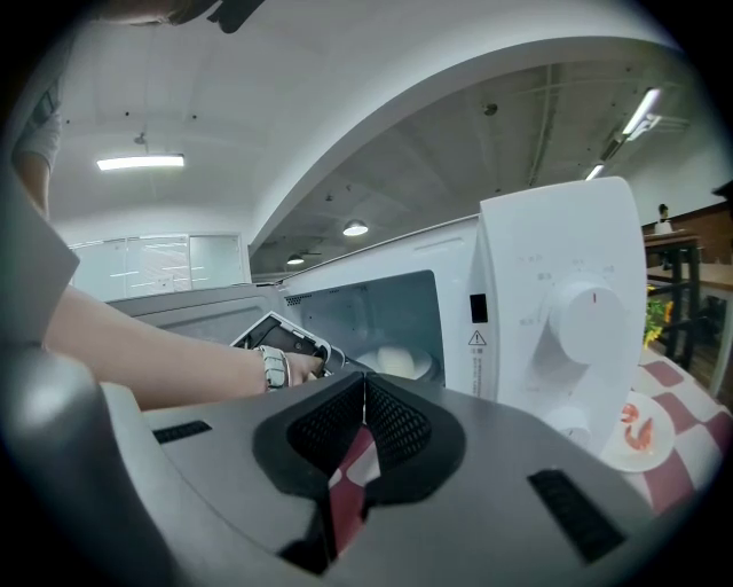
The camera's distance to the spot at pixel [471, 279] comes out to 0.119 metres.
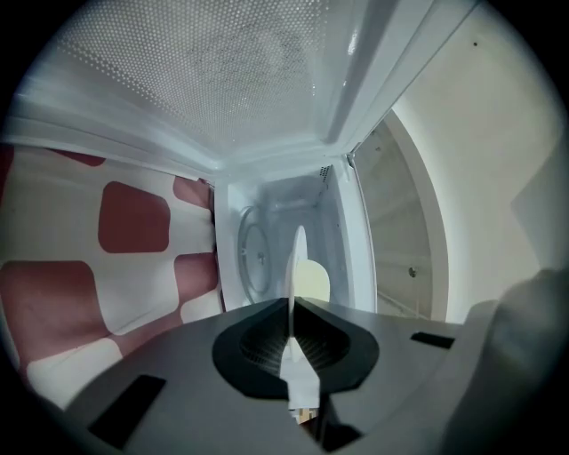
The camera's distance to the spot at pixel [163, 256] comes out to 0.123 metres.
